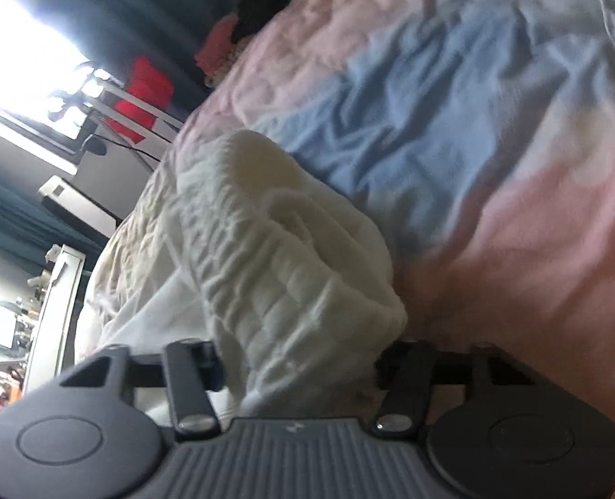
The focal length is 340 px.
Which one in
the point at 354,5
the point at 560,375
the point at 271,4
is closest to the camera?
the point at 560,375

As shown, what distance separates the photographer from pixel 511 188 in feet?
0.46

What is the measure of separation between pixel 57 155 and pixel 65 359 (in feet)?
3.73

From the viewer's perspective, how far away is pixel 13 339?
129.6 centimetres

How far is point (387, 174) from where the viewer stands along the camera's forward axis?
207 millimetres

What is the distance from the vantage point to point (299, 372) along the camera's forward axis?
0.314 feet

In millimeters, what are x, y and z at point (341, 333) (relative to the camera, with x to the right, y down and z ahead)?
(10, 24, 96)

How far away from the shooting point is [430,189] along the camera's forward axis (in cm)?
18.0

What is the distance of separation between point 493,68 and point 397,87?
0.08 meters

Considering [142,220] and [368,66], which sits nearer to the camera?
[368,66]

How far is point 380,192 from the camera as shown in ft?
0.67

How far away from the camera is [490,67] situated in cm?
17.3

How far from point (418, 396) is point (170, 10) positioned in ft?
5.21

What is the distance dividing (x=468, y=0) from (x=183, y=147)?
1.521 ft

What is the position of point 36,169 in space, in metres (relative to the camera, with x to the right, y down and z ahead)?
(-1.573, -0.462, 1.462)

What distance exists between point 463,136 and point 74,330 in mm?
1750

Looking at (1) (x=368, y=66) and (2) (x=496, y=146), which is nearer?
(2) (x=496, y=146)

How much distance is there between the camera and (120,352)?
0.08m

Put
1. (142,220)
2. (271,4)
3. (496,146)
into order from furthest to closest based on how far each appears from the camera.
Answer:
(271,4) → (142,220) → (496,146)

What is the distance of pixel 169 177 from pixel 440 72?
461mm

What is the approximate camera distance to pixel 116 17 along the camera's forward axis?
40.76 inches

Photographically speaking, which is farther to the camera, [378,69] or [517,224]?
[378,69]

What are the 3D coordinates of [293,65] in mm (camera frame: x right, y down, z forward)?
(-17, -231, 380)
